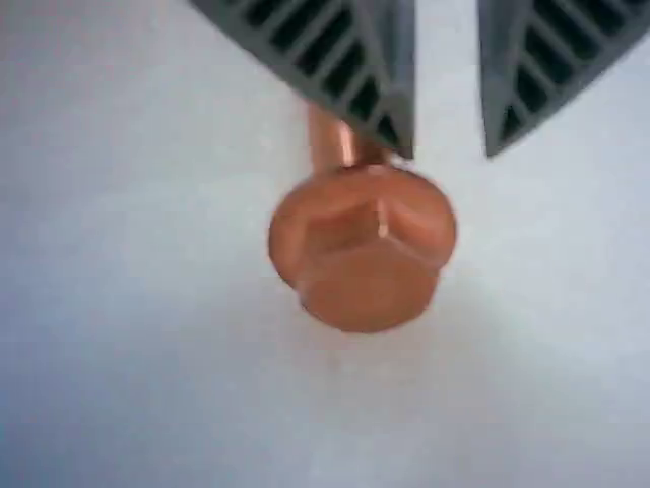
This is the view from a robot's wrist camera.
Query: Find the distance between the surface at (36, 221) and the camera. No need to be exact. Reply in plain English.
Result: Roughly 7in from the viewpoint.
Query: Find the distance between the surface at (65, 235) and the camera. No need to be exact. Reply in plain English.
Result: Roughly 7in from the viewpoint.
Query: Find the distance between the surface at (632, 161) and the camera. No need to be exact. Reply in plain English.
Result: Roughly 5in from the viewpoint.
Query: Find the distance between the surface at (570, 354) and the camera. No need to be exact. Reply in plain English.
Result: Roughly 6in from the viewpoint.
Query: Find the distance between the surface at (391, 361) and the camera. No need to be exact. Reply in plain English.
Result: Roughly 7in from the viewpoint.
Query: Find the distance between the surface at (23, 147) and the camera. No need to be exact. Reply in plain English.
Result: Roughly 6in from the viewpoint.
Query: Less than 2in between the lens and the surface at (125, 53)?
Result: No.
